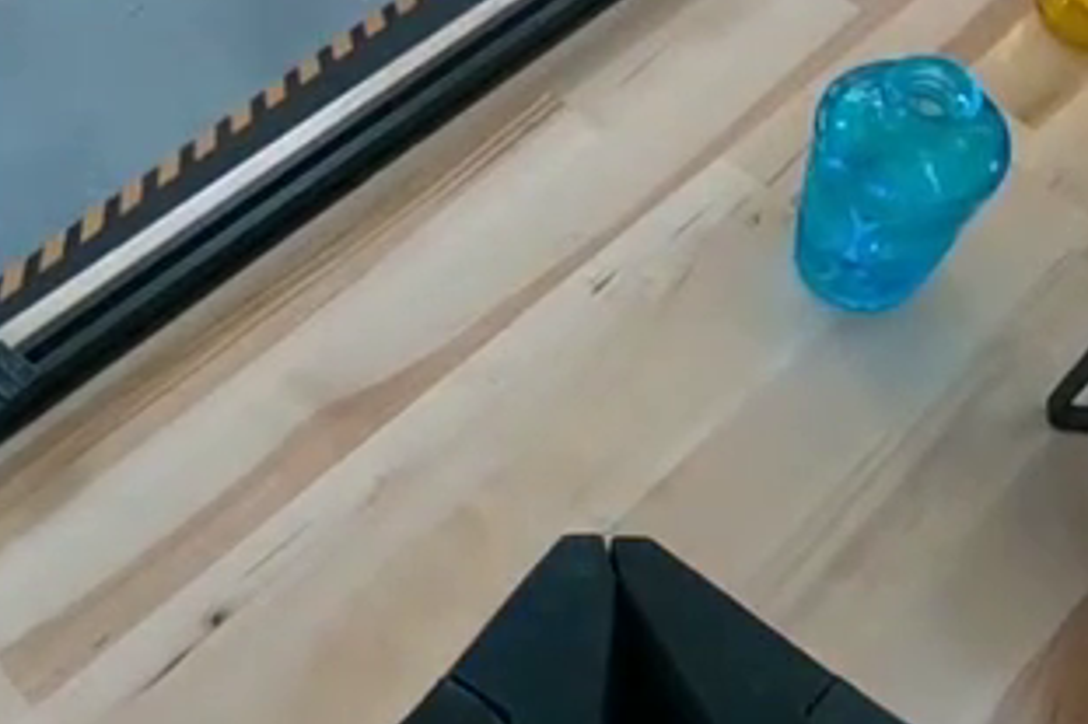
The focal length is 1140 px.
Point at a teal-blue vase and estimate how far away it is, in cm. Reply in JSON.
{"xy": [907, 134], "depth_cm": 38.8}
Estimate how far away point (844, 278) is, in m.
0.442
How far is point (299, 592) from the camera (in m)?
0.403
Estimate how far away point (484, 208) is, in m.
0.483
